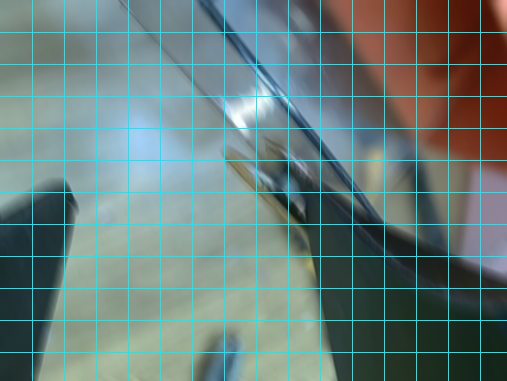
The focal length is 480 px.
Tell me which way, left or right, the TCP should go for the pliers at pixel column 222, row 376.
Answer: Right
